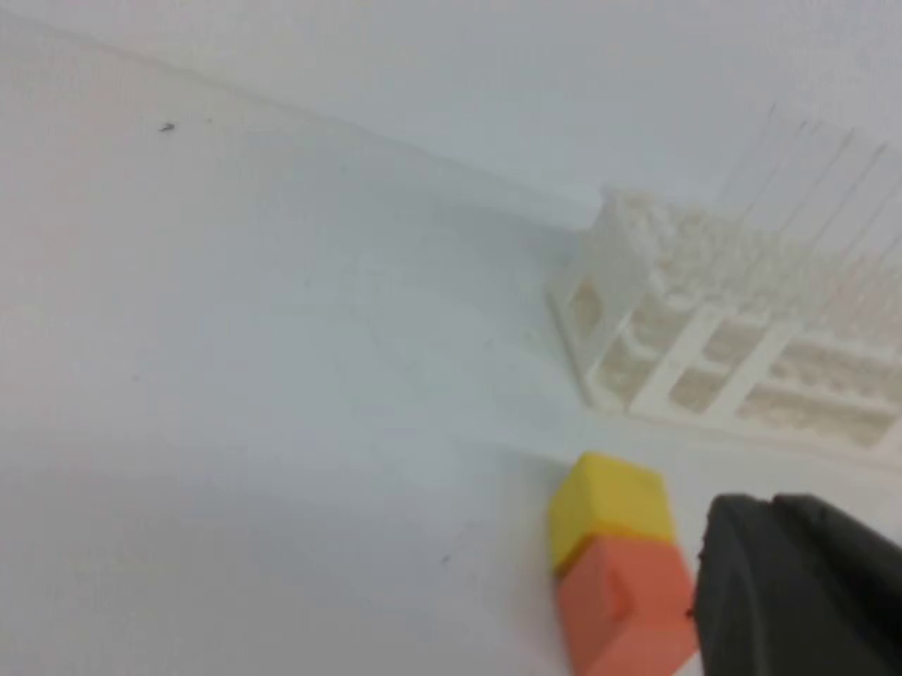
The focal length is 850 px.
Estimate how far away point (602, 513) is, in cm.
32.0
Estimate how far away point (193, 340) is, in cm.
38.4
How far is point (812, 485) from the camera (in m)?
0.454
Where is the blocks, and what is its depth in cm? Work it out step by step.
Location: (615, 562)
Opposite edges: (551, 573), (683, 557)
Size in pixels = √((683 - 551)² + (573 - 557)²) = 133 px
Physical size ≈ 5.1 cm
Depth = focal length × physical size / size in pixels = 850 × 5.1 / 133 = 32.6 cm
